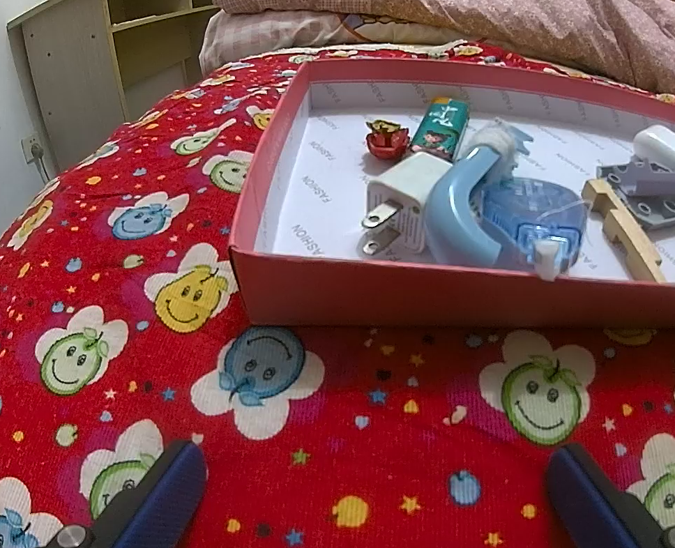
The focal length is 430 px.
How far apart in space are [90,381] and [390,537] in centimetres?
10.9

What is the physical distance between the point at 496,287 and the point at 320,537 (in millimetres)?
81

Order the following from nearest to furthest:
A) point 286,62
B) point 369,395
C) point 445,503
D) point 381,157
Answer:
point 445,503, point 369,395, point 381,157, point 286,62

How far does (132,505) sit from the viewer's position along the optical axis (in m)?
0.07

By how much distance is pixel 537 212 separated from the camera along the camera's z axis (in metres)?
0.12

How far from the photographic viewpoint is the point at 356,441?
109mm

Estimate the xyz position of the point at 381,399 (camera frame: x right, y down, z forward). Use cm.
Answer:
(1.2, 3.6, 11.7)

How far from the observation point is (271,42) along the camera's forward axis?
26.63 inches

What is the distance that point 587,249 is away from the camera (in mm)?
154

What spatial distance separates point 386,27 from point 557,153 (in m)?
0.56

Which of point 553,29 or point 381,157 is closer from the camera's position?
point 381,157

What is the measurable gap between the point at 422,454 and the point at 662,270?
135mm

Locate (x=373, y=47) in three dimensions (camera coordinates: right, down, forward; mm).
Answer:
(41, -305, 515)

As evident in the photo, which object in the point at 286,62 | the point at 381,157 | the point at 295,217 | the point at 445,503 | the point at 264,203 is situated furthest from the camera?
the point at 286,62

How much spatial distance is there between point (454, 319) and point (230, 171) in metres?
0.13

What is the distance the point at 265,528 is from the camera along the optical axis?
94 mm

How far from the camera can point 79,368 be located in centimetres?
13.0

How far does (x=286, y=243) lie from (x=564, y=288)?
3.97 inches

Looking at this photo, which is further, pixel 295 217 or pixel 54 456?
pixel 295 217

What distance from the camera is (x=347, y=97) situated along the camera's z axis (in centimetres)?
24.5

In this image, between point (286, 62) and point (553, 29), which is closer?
point (286, 62)

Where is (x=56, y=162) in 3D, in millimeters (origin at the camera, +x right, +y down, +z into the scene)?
(-981, -415, 1228)

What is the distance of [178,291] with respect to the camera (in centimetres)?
15.2
